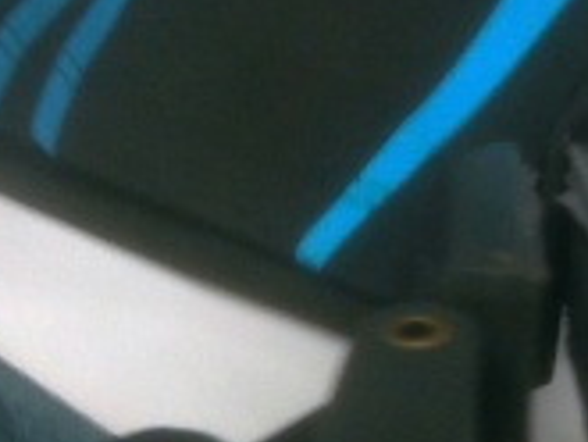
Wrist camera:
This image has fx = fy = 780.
i need the depth for pixel 151,340
Round it. 5 inches.
Looking at this photo, what's the depth of pixel 240,165? Round it. 5 inches.
Which sits further from the lens, pixel 351,386 or pixel 169,240? Pixel 169,240.
camera to pixel 236,212 distance pls
Round it. 5 inches.
How much is the distance from pixel 351,386 to pixel 236,212? Round it. 2 inches.
How distant is pixel 504,311 from pixel 169,240? Round it. 2 inches.
